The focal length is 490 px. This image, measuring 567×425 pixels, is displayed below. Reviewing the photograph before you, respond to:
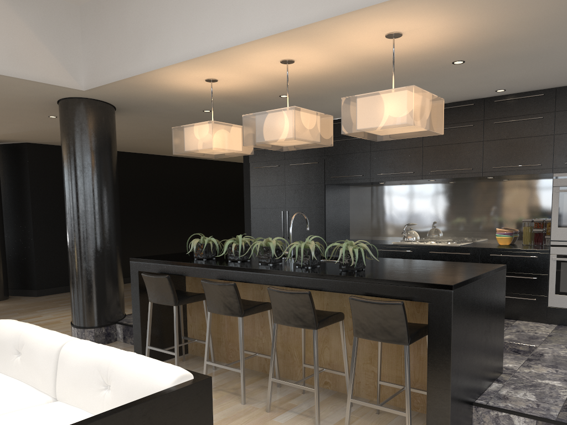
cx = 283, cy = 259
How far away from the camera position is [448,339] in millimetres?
2846

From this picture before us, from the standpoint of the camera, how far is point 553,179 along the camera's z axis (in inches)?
203

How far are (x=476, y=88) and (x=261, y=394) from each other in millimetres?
3806

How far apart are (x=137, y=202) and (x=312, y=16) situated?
25.8 ft

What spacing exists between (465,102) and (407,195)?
5.26ft

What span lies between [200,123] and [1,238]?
587 centimetres

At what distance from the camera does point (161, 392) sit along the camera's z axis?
6.84 ft

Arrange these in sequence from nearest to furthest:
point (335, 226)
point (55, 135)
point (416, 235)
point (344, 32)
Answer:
point (344, 32) < point (416, 235) < point (335, 226) < point (55, 135)

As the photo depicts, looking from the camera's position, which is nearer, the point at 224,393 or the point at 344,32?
the point at 344,32

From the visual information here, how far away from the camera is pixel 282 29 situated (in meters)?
3.38

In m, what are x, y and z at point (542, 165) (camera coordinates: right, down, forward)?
(2.76, -1.01, 5.22)

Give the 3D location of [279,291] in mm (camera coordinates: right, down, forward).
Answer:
(-29, 225, 3431)

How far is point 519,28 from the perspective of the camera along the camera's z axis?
3.39m

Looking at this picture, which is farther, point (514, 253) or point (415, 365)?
point (514, 253)

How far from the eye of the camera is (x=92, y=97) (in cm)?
523

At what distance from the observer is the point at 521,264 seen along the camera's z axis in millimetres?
5437

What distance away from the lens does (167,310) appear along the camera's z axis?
4.94m

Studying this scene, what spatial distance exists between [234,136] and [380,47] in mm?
1498

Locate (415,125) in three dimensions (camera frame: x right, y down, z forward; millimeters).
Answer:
(858, -871, 3190)

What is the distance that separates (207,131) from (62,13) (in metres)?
1.97

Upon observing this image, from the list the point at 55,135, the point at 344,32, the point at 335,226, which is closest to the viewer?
the point at 344,32

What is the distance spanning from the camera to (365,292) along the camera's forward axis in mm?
3152

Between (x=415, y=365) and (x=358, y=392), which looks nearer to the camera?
(x=415, y=365)
